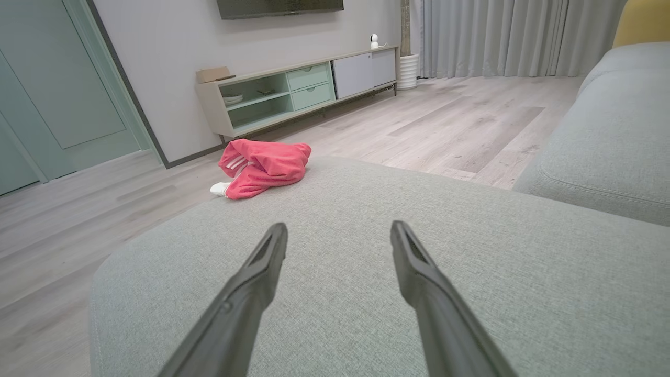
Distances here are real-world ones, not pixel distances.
From pixel (65, 136) to pixel (462, 41) it is four hundred thirty centimetres.
From pixel (451, 239) to pixel (537, 34) it is three hundred fifty-six centimetres.
From pixel (558, 63) to pixel (122, 77) it is three hundred eighty-five centimetres.
The range from the camera to pixel (122, 77) is one hundred fifty-seven centimetres.
The depth gap between pixel (65, 136) and the farther pixel (558, 63) is thirty-six centimetres.
